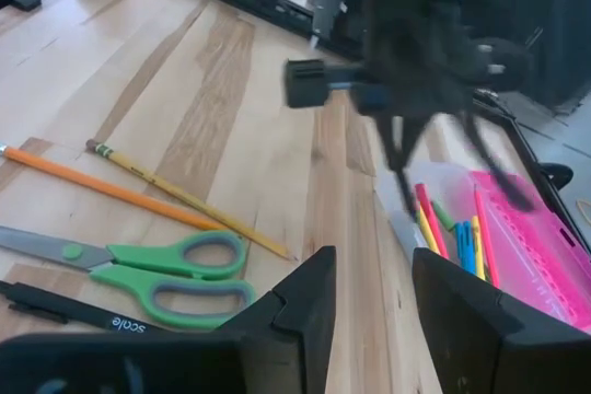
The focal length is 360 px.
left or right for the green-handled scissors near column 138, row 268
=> left
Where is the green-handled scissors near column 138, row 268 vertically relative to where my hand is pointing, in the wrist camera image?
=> down by 7.0 cm
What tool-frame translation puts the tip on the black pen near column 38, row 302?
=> left by 18.0 cm, down by 6.8 cm, forward by 6.8 cm
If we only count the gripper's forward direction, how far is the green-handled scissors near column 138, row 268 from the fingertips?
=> 10.7 cm
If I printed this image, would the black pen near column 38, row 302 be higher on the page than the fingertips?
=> no
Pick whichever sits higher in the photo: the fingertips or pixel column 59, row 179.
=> pixel column 59, row 179
